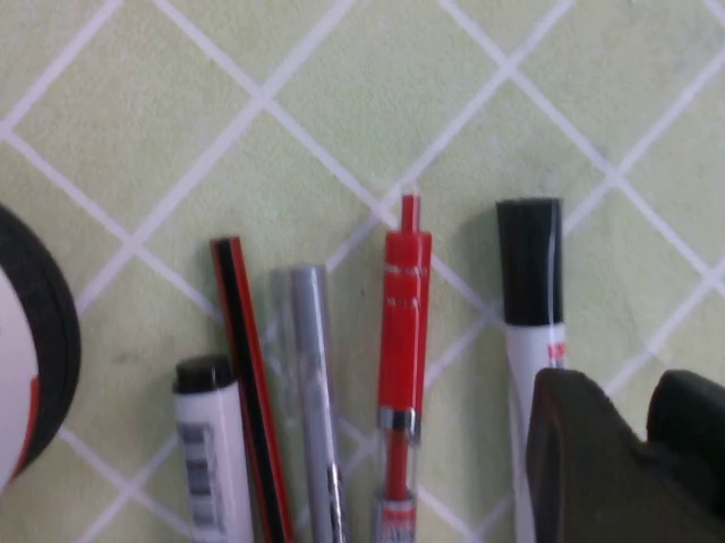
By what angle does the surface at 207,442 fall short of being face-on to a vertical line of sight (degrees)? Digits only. 7
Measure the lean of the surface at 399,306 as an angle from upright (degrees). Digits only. 67
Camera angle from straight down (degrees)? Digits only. 8
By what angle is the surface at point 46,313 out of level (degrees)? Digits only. 89
